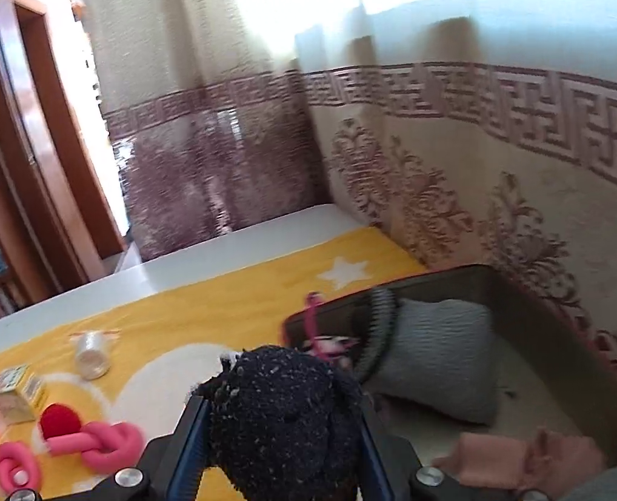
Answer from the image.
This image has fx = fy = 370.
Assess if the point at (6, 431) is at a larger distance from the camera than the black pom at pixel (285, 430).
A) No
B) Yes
B
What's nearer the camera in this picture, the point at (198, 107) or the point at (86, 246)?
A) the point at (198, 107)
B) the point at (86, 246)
A
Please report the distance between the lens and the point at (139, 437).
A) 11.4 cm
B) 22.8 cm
B
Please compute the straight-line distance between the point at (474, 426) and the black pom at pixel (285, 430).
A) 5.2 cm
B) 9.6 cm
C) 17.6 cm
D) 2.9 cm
C
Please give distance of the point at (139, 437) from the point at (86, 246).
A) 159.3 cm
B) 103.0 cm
A
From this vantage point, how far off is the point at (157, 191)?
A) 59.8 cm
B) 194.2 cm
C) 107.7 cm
A
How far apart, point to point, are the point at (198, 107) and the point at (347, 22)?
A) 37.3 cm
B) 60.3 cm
A
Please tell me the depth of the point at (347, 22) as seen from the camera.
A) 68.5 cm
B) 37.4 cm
B
